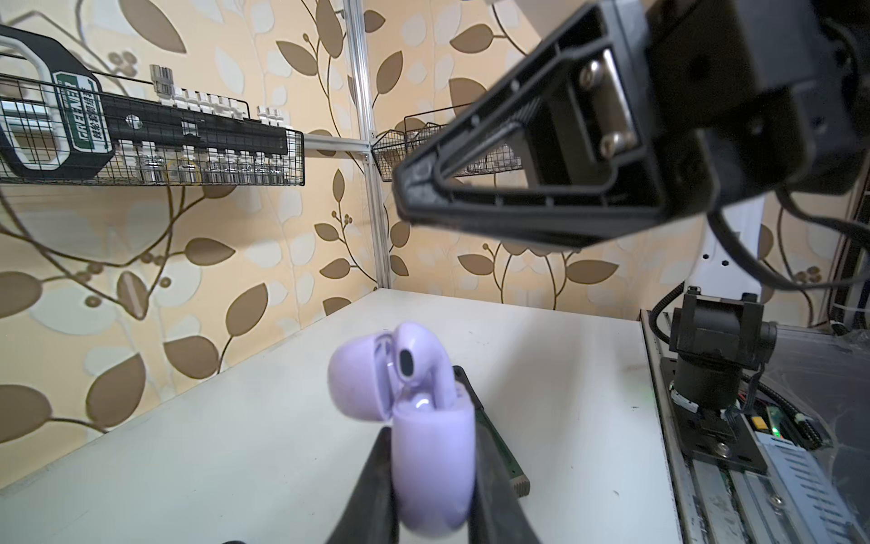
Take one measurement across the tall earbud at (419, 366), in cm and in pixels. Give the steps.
Actual span ≈ 1.3 cm
Endpoints: (398, 371), (449, 360)
Apparent span = √((449 − 398)² + (371 − 360)²) = 52 px
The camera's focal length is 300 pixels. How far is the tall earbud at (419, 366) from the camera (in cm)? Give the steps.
Distance = focal length × actual span / apparent span = 300 × 1.3 / 52 = 7.5 cm
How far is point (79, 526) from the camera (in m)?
0.32
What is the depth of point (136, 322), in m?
0.49
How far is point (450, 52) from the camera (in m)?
0.75
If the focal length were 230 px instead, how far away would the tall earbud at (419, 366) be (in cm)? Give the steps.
Distance = focal length × actual span / apparent span = 230 × 1.3 / 52 = 5.8 cm
